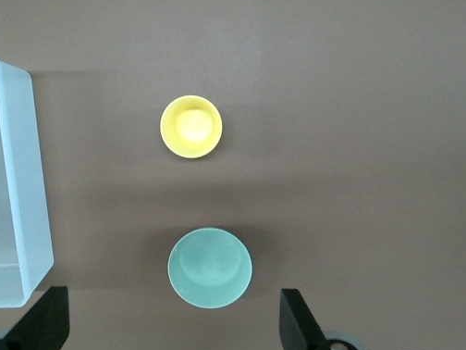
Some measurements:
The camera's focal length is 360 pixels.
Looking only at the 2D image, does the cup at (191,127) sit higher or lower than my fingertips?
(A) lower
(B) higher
(B) higher
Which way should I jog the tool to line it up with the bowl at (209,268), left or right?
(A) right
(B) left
(A) right
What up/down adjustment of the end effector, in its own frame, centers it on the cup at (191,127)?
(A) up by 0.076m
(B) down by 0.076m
(A) up by 0.076m
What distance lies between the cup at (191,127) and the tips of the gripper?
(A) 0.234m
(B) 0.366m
(B) 0.366m
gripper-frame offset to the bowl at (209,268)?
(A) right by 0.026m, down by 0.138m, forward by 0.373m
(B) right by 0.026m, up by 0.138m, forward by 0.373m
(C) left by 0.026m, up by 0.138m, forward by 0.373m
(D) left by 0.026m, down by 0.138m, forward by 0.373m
(A) right by 0.026m, down by 0.138m, forward by 0.373m
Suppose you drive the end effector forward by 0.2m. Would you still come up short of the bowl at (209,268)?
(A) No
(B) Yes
(B) Yes
